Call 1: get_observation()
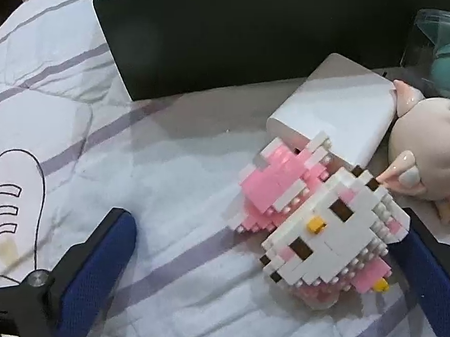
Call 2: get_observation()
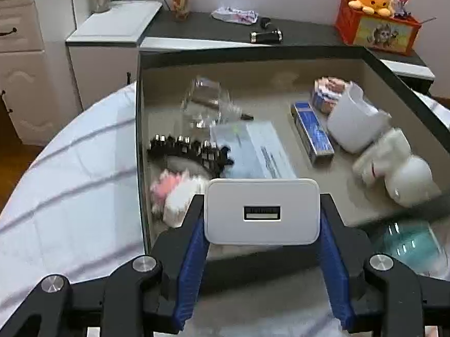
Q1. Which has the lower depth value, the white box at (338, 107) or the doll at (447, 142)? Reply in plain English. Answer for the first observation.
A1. The doll, I think.

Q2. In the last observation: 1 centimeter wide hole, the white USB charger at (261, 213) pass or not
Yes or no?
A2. no

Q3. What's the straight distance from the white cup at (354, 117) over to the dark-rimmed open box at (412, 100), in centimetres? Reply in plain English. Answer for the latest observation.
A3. Estimated: 8.2 centimeters.

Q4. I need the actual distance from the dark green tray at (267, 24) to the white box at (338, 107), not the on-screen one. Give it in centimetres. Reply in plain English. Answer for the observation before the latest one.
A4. 4.2 centimeters or so.

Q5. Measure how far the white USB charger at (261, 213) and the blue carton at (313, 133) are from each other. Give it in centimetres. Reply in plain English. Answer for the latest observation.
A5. ~20.6 centimeters

